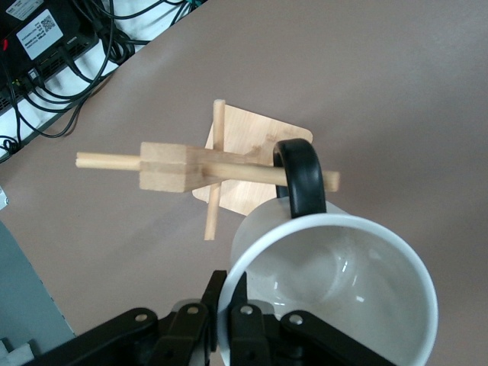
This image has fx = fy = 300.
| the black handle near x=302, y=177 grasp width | 16 millimeters |
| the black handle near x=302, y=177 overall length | 36 millimeters |
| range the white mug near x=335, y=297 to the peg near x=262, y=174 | 95 millimeters |
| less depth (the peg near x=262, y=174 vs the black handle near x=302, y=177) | the black handle |
